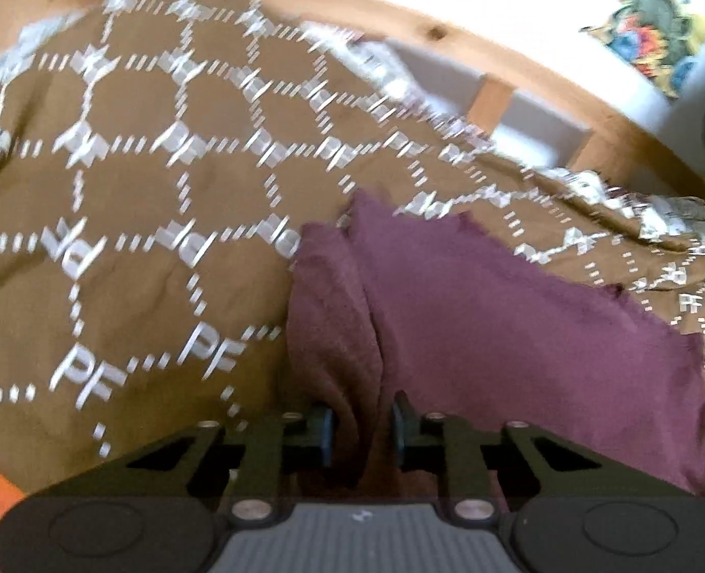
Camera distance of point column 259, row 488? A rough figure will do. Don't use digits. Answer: six centimetres
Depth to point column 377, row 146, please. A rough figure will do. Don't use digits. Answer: thirty-three centimetres
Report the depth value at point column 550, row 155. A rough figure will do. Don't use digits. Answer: fifty-three centimetres
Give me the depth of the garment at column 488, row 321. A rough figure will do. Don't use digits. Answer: twenty-four centimetres
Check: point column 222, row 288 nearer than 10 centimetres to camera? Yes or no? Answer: no
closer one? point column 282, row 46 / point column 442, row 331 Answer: point column 442, row 331
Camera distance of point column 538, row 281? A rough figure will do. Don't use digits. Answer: twenty-nine centimetres
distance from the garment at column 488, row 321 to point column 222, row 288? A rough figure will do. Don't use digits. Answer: seventeen centimetres
